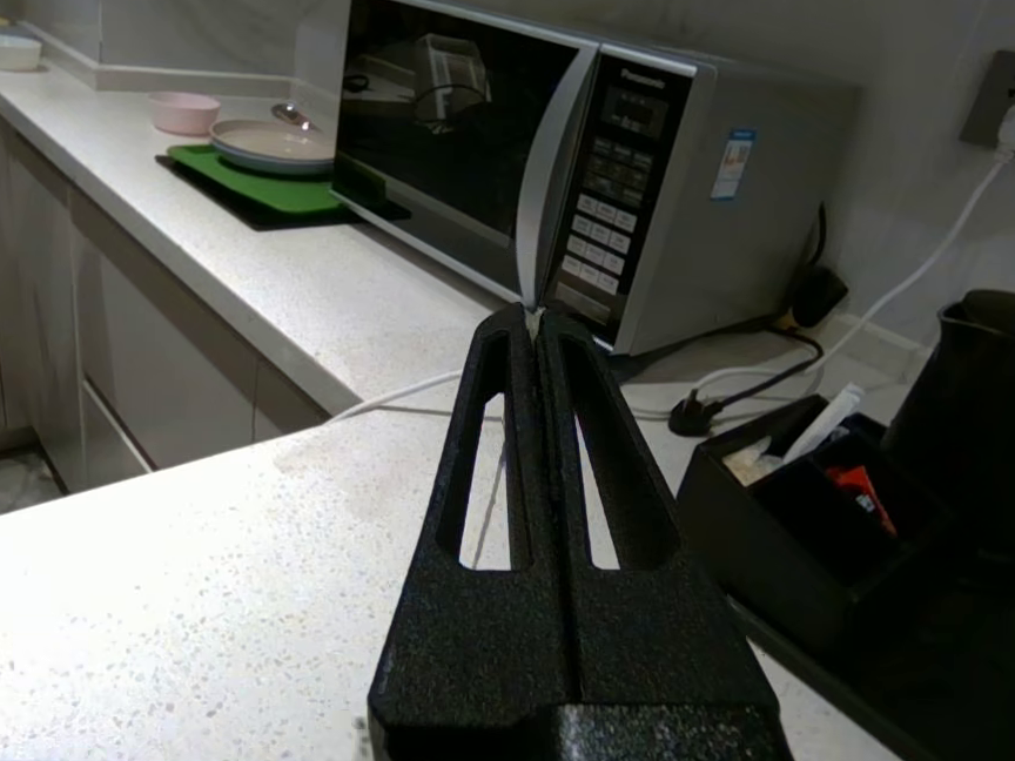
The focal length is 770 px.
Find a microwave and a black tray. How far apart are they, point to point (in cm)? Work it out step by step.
Microwave: pixel (602, 170), depth ≈ 66.7 cm
Black tray: pixel (958, 672), depth ≈ 46.1 cm
Gap across the image ≈ 40.0 cm
Depth gap = 66.7 - 46.1 = 20.6 cm
Total distance = √(gap across the image² + depth gap²) = √(40.0² + 20.6²) = 45.0 cm
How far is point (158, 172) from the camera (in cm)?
103.5
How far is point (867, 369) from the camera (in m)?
0.846
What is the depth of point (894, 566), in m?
0.444
